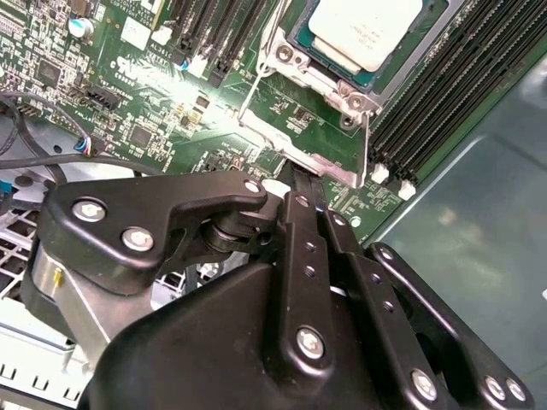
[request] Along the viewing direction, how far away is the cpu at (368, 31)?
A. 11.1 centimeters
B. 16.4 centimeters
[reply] B.
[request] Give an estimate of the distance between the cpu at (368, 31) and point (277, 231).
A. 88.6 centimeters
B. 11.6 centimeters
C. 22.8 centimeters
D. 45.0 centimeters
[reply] B.
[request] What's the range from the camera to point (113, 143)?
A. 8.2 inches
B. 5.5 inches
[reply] A.
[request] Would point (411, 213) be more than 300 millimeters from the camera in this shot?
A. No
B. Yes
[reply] A.
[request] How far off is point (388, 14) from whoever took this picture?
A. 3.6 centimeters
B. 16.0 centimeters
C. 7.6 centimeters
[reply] B.
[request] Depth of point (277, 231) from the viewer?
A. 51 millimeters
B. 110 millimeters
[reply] B.
